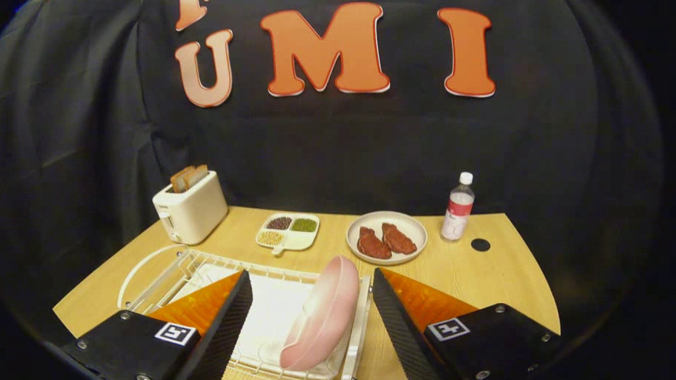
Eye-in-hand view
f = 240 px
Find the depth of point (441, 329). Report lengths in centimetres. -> Looks like 7.6 centimetres.
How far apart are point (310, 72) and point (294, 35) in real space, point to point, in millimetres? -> Looks like 136 millimetres.
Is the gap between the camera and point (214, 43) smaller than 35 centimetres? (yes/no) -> No
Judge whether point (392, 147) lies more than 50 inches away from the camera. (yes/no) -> No
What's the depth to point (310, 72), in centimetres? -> That's 57.6 centimetres.
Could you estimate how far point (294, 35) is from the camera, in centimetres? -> Its depth is about 52.3 centimetres.
